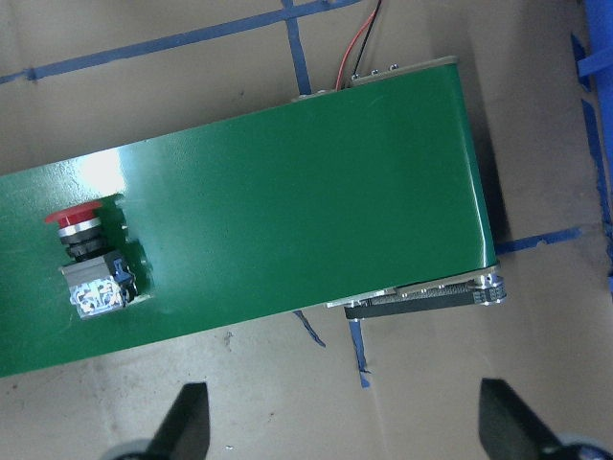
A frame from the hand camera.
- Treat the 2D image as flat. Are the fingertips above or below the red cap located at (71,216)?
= Below
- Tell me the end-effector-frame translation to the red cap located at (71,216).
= Left 7.3 in, up 1.9 in, forward 6.6 in
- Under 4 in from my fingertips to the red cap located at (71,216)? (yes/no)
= No
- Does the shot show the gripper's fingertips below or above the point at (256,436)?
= Above
